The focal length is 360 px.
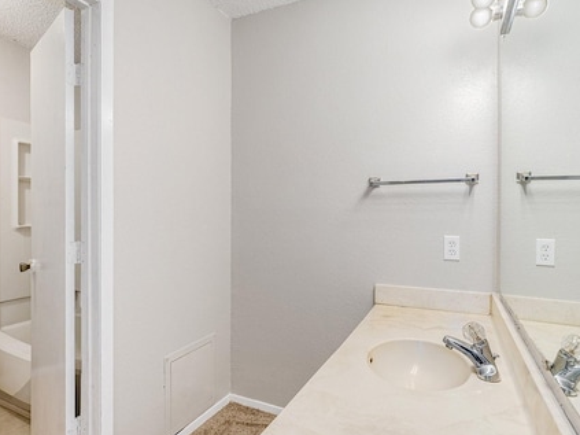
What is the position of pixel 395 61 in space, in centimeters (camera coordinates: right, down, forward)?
(52, -78, 183)

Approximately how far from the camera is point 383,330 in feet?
4.73

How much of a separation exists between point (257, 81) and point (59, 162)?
118 centimetres

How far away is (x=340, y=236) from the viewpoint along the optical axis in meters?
1.96

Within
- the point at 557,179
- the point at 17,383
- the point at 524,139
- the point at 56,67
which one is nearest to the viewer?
the point at 557,179

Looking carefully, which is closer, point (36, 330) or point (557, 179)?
point (557, 179)

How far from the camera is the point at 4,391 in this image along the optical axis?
211 cm

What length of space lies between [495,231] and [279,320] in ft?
3.94

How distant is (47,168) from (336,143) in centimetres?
140

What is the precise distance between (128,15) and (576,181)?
66.8 inches

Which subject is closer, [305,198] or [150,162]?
[150,162]

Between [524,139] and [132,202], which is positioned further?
[132,202]

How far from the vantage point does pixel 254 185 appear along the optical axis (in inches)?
85.9

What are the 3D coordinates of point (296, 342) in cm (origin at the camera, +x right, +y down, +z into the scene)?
(3, 70, 207)

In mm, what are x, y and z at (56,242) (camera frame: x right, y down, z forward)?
(-985, 104, 1488)

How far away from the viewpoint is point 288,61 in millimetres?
2069

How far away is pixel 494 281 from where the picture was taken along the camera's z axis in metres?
1.66

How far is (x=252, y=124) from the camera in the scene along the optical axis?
7.14 feet

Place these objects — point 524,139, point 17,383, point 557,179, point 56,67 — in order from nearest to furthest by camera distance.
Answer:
point 557,179 < point 524,139 < point 56,67 < point 17,383

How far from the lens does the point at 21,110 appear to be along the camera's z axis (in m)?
2.58

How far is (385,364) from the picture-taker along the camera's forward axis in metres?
1.29

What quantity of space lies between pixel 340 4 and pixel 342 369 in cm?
181

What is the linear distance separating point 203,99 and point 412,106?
3.63 feet
